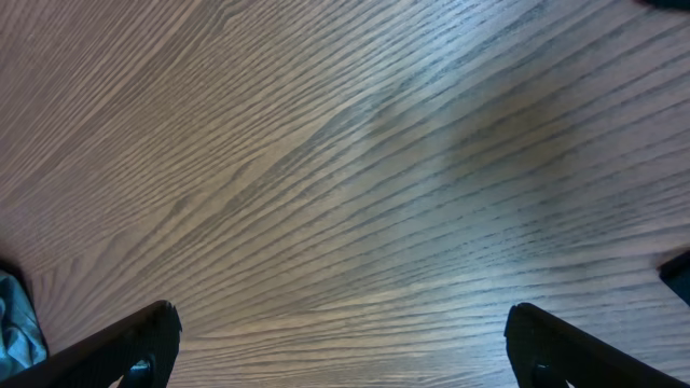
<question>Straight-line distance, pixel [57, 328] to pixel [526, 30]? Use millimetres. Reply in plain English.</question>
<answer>Taking depth into account, pixel [57, 328] and pixel [526, 30] are 568 mm apart.</answer>
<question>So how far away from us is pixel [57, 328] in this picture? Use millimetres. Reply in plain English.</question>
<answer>Along the camera's viewing axis, pixel [57, 328] is 429 mm out.</answer>
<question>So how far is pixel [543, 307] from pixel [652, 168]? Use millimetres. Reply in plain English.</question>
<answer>A straight line from pixel [543, 307] to pixel [652, 168] would be 92 mm long.</answer>
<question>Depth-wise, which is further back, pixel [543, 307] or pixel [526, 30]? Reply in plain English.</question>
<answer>Of pixel [543, 307] and pixel [526, 30], the one farther from the camera is pixel [543, 307].</answer>
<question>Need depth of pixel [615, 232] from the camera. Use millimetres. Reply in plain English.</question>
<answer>The estimated depth of pixel [615, 232] from the camera is 176 mm.</answer>
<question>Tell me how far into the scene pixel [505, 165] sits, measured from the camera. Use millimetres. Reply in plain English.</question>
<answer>The camera is separated from pixel [505, 165] by 185 mm.</answer>
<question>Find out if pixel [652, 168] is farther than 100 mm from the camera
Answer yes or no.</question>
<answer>Yes</answer>
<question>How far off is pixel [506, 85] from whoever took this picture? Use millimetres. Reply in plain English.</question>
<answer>The distance from the camera to pixel [506, 85] is 173 mm.</answer>
